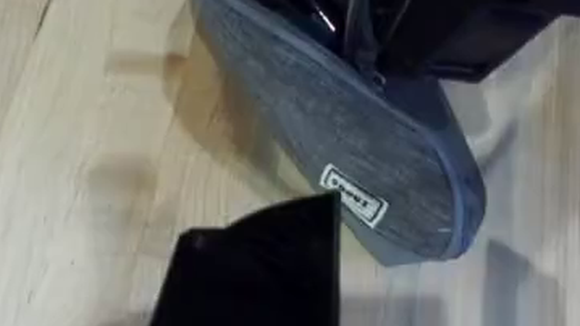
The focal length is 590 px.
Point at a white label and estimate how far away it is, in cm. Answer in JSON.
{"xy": [367, 205], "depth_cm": 30.1}
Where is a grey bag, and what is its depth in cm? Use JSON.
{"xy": [367, 131], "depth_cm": 27.7}
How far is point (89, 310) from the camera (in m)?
0.308
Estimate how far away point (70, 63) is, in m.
0.350
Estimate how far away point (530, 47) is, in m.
0.383
